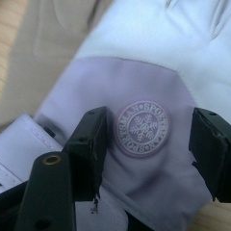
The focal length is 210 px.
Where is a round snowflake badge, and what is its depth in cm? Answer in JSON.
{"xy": [143, 128], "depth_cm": 10.4}
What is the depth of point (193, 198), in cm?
10.0
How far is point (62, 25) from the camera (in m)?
0.165
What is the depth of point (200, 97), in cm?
11.1
